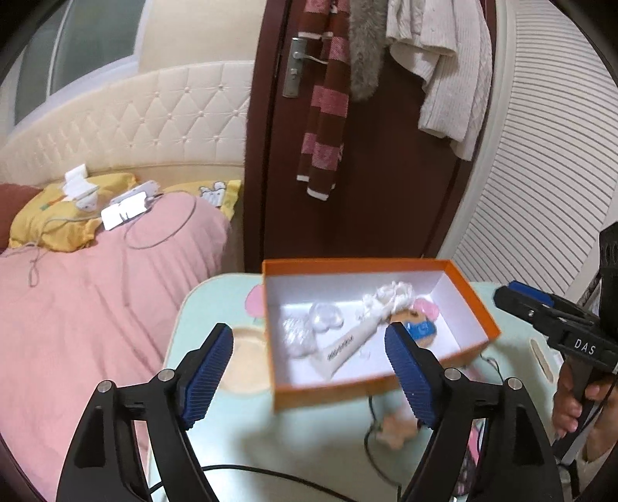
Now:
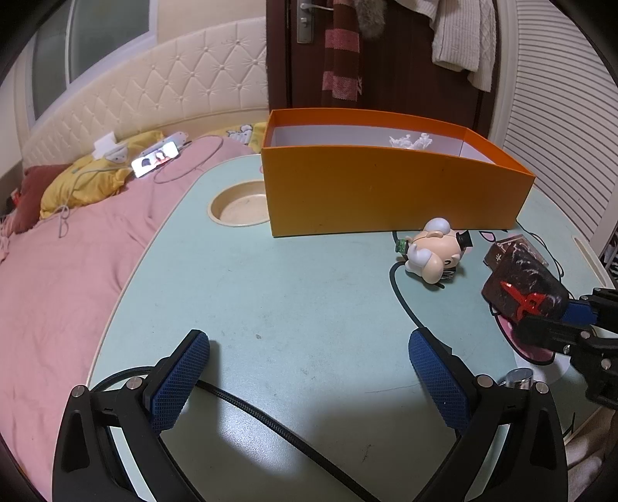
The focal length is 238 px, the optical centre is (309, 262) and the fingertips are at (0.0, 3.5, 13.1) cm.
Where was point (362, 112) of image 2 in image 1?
[354, 263]
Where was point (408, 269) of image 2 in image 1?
[378, 437]
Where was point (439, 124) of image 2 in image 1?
[423, 262]
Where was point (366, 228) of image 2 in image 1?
[347, 395]
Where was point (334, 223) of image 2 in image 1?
[322, 394]
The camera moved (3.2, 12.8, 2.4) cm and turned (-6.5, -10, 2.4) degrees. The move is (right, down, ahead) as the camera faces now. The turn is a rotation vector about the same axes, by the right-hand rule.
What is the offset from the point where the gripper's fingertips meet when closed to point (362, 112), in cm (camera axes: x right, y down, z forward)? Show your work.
Same point in image 1: (354, 263)
Lens distortion: too large to triangulate
Estimated depth ≈ 21.0 cm
Right of the camera ≈ 5.6 cm
Down from the camera ≈ -15.8 cm
From the fingertips = (right, down, depth) - fingertips = (5.6, -15.8, 21.0) - (0.0, 3.5, 13.1) = (5.6, -19.3, 7.9) cm
Would the fingertips close on that exact spot? no
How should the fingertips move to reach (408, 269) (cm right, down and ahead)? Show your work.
Same point in image 1: (378, 437)
Lens distortion: too large to triangulate
Estimated depth ≈ 14.0 cm
Right of the camera ≈ 6.2 cm
Down from the camera ≈ 0.4 cm
From the fingertips = (right, down, depth) - fingertips = (6.2, 0.4, 14.0) - (0.0, 3.5, 13.1) = (6.2, -3.1, 0.9) cm
Would the fingertips close on that exact spot? no
